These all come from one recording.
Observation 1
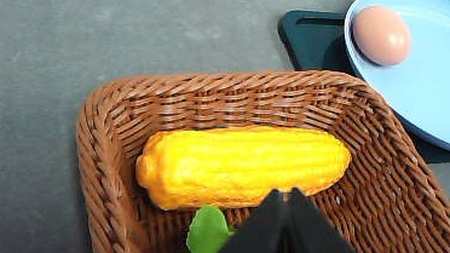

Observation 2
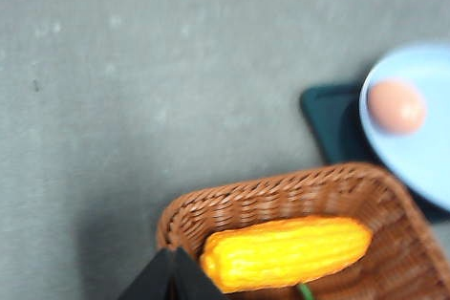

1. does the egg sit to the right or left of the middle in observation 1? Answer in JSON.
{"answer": "right"}
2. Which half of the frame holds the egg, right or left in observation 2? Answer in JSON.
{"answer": "right"}
